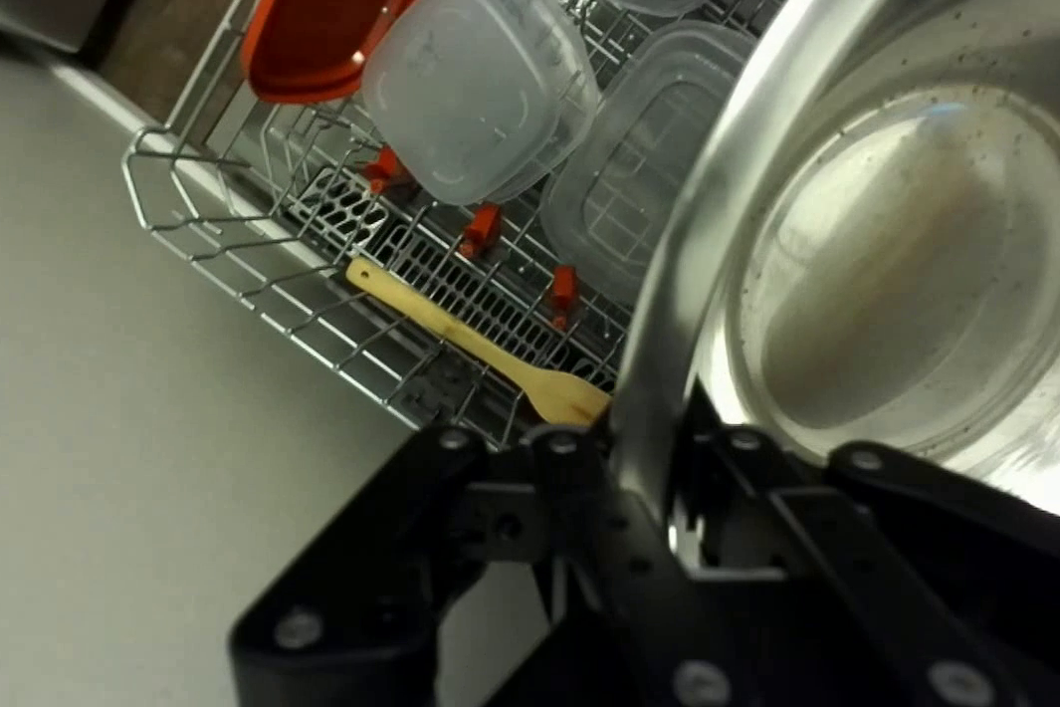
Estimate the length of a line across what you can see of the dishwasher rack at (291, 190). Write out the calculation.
True size ≈ 38.7 cm
Opposite edges: (183, 93), (575, 374)
Size in pixels = sqrt((575 - 183)^2 + (374 - 93)^2) = 482 px
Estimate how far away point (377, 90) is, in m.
0.561
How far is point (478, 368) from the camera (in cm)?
66.5
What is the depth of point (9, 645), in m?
0.326
